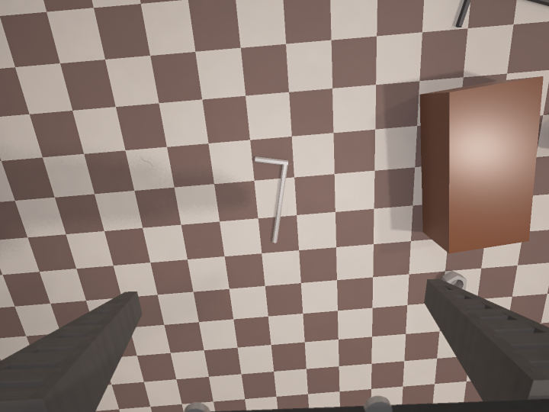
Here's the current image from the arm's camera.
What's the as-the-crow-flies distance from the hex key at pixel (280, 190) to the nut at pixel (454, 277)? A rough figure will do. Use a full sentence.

A string stretched from the hex key at pixel (280, 190) to the nut at pixel (454, 277) would measure 5 inches.

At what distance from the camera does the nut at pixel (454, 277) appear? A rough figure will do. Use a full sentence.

In this image, the depth of the nut at pixel (454, 277) is roughly 8 inches.

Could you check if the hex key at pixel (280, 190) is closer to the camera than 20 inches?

Yes.

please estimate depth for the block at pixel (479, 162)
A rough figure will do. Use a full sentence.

The block at pixel (479, 162) has a depth from the camera of 6 inches.

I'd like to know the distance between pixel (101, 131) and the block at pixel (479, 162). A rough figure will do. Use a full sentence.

The distance separating pixel (101, 131) and the block at pixel (479, 162) is roughly 8 inches.

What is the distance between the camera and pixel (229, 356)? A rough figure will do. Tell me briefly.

From the lens, pixel (229, 356) is about 9 inches away.

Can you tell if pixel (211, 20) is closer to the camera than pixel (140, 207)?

Yes.

